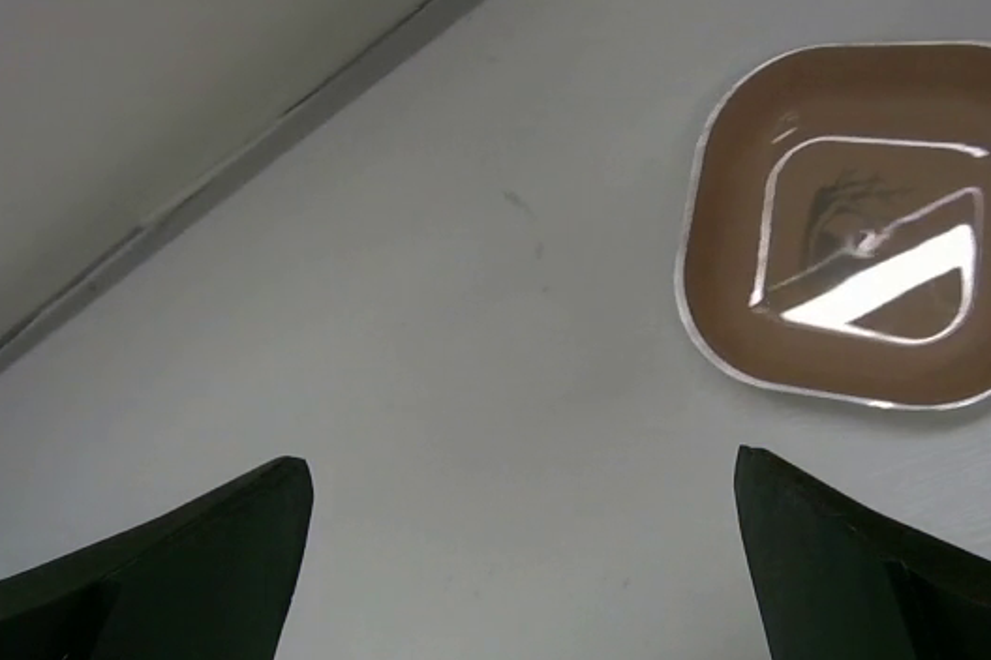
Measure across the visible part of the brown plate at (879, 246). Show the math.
True span: about 14.8 cm
Opposite edges: (853, 399), (912, 44)
Span in pixels = sqrt((912 - 853)^2 + (399 - 44)^2) = 360 px
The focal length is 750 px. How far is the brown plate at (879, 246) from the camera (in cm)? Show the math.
Distance from the camera = focal length * true span / span in pixels = 750 * 14.8 / 360 = 30.8 cm
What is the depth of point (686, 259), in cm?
33.2
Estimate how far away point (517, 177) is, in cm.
40.0
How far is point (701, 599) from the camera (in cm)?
33.9
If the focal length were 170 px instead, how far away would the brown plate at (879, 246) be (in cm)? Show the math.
Distance from the camera = focal length * true span / span in pixels = 170 * 14.8 / 360 = 7.0 cm
